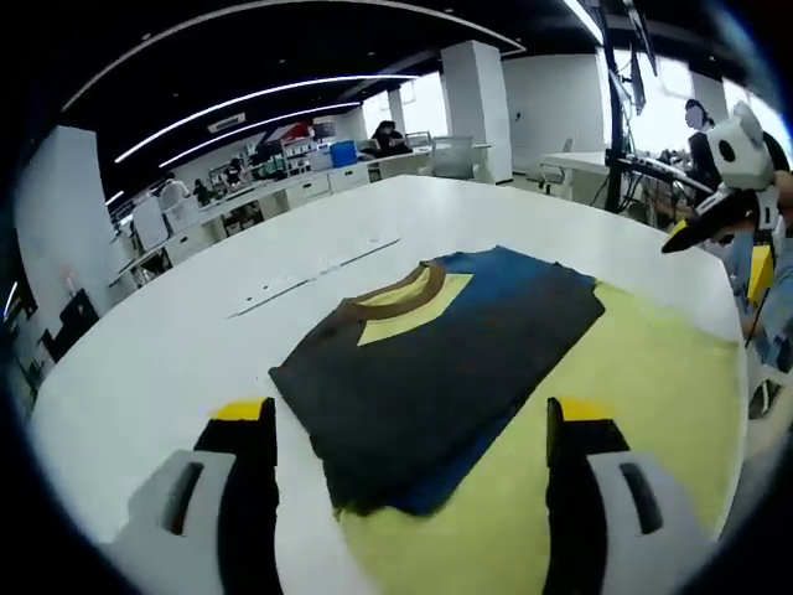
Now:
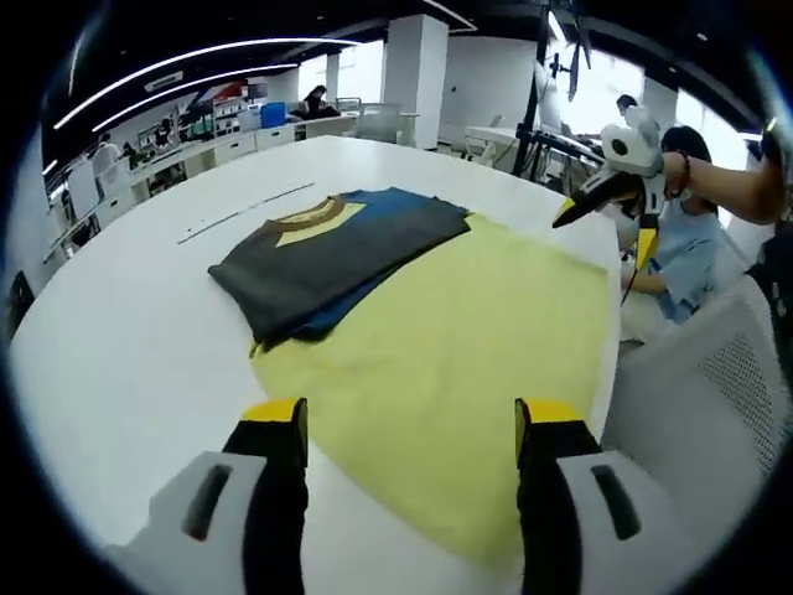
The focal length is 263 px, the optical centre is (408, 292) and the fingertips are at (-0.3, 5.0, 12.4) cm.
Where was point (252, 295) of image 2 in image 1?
[328, 428]
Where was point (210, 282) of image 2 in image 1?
[271, 390]
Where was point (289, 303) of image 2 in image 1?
[383, 446]
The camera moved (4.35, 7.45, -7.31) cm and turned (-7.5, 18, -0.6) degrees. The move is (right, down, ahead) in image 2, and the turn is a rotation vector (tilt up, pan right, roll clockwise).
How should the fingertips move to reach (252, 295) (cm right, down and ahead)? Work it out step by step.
In image 1: (328, 428)
Lens distortion: too large to triangulate
Depth ≈ 22.0 cm
Right of the camera ≈ -15.0 cm
Down from the camera ≈ 0.3 cm
From the fingertips = (right, down, depth) − fingertips = (-15.0, 0.3, 22.0) − (-0.3, 5.0, 12.4) = (-14.7, -4.7, 9.6) cm
If I closed now, would that point be between the fingertips? no
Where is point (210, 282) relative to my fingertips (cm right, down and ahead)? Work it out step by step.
In image 1: (271, 390)
Lens distortion: too large to triangulate
Depth ≈ 24.1 cm
Right of the camera ≈ -23.1 cm
Down from the camera ≈ -1.3 cm
From the fingertips = (right, down, depth) − fingertips = (-23.1, -1.3, 24.1) − (-0.3, 5.0, 12.4) = (-22.8, -6.3, 11.7) cm
If I closed now, would that point be between the fingertips? no
